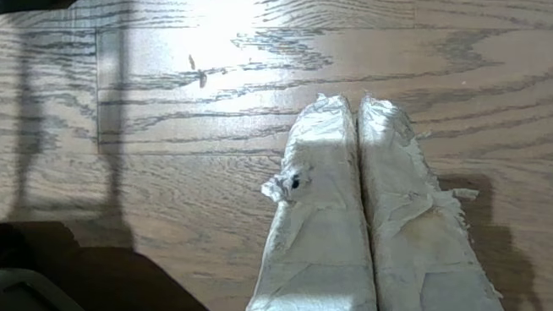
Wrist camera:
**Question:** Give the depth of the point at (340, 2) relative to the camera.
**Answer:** Around 557 millimeters.

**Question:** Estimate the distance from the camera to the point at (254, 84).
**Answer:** Around 571 millimeters.

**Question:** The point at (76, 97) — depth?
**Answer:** Around 584 millimeters.

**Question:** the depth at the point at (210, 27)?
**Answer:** Around 568 millimeters.

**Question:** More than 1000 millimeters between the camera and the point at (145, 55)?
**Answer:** No.

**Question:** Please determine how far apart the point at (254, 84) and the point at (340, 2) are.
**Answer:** Around 124 millimeters.

